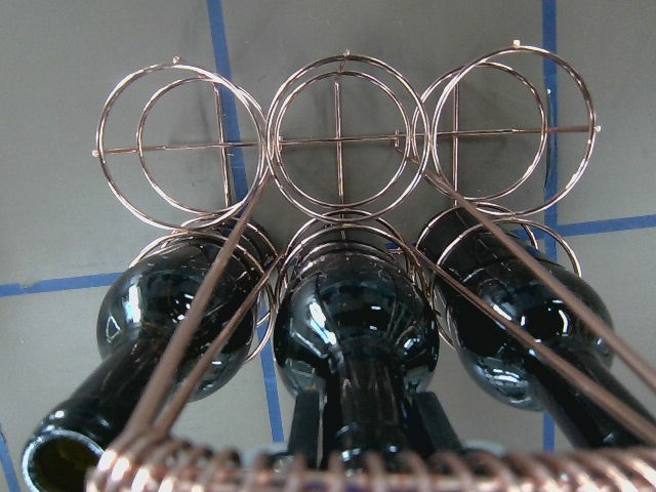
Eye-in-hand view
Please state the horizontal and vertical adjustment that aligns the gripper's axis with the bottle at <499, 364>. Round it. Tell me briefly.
About 0.06 m to the right and 0.01 m up.
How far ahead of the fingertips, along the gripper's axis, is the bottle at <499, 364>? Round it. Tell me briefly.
0.04 m from the fingertips.
